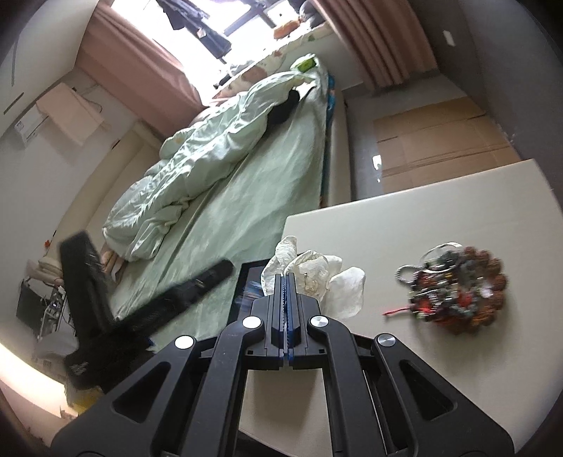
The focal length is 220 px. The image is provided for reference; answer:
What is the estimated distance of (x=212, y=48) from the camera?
152.1 cm

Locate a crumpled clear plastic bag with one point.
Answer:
(337, 285)

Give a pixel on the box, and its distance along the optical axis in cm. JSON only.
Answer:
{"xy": [246, 281], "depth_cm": 28.7}

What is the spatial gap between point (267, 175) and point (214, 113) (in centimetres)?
89.9

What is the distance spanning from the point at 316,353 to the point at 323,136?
0.736 m

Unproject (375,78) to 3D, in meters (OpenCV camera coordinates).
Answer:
(0.657, -1.023, 1.146)

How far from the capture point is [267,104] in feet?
2.206

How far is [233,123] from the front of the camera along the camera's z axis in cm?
80.3

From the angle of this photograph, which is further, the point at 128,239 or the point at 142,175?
the point at 142,175

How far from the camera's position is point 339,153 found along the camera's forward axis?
79.5 cm

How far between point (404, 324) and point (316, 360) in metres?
0.169

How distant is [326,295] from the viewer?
0.496ft

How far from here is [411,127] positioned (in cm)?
91.2

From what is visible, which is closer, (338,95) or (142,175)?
(338,95)

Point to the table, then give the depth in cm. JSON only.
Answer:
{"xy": [457, 229], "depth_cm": 19.1}

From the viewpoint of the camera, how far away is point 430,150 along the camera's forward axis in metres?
0.771

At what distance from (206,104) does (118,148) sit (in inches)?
46.19

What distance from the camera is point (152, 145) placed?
2064 mm

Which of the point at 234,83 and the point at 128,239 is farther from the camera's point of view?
the point at 234,83

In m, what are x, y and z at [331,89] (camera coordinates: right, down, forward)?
(0.282, -0.770, 1.026)
